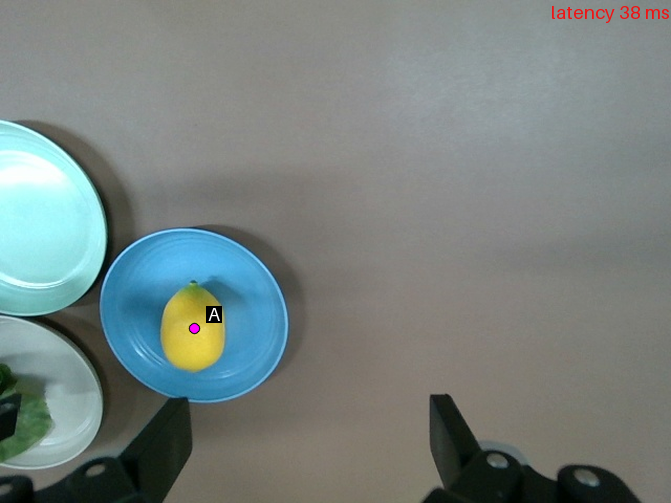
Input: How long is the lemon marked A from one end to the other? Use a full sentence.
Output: Measured end to end, the lemon marked A is approximately 0.088m.
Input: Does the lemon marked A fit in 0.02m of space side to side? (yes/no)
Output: No.
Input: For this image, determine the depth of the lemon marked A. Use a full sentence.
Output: From the lens, the lemon marked A is about 0.378m away.
